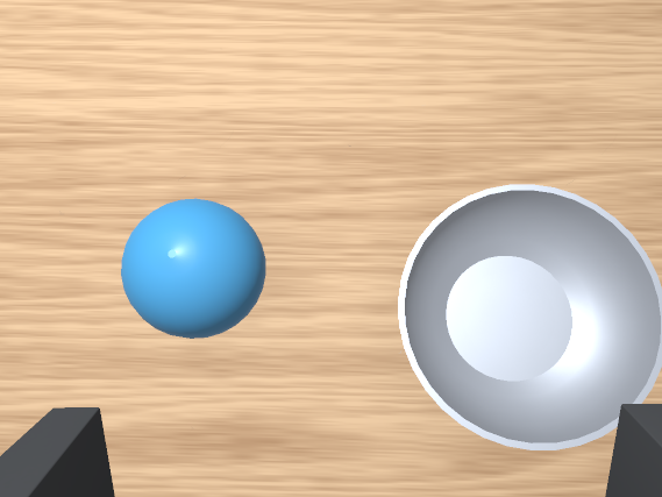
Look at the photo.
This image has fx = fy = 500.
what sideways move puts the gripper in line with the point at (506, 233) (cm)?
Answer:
It comes to 8.4 cm to the right.
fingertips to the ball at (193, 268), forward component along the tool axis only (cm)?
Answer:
Looks like 11.9 cm.
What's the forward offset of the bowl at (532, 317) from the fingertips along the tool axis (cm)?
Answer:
It's 16.2 cm.
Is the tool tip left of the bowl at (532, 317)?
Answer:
Yes
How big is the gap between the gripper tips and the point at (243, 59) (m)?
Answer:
That's about 0.266 m.
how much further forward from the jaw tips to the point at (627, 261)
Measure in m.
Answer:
Approx. 0.151 m.
